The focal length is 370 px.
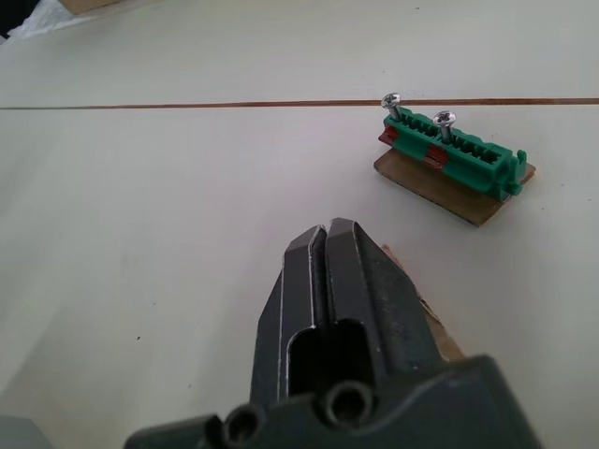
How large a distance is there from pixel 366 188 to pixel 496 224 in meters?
0.048

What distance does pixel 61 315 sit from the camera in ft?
0.567

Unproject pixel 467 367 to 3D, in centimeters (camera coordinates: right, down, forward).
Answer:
(2.4, 2.1, 5.3)

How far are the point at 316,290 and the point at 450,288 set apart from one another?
2.17 inches

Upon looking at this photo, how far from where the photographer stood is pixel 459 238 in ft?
0.390

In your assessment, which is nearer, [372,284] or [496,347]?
[372,284]

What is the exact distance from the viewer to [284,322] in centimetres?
6.8

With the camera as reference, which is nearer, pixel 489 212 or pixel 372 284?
pixel 372 284

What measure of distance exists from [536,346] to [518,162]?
0.052m

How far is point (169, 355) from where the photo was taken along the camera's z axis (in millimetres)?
136

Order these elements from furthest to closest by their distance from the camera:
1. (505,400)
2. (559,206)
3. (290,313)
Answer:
1. (559,206)
2. (290,313)
3. (505,400)

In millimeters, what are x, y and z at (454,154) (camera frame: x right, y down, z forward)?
(49, -21, 115)

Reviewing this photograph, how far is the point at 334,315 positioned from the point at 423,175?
0.086m

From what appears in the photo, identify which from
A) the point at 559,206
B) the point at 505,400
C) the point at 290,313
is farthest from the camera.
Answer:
the point at 559,206

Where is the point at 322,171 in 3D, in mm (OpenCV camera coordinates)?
(9, -22, 156)

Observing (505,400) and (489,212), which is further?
(489,212)

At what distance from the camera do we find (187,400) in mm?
122

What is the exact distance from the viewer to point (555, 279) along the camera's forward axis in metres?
0.102

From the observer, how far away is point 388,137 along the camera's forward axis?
5.50 inches

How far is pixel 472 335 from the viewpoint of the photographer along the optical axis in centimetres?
9.7

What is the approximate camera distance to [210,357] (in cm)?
12.8

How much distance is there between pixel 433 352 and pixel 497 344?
0.153 feet

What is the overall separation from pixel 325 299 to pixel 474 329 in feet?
0.170
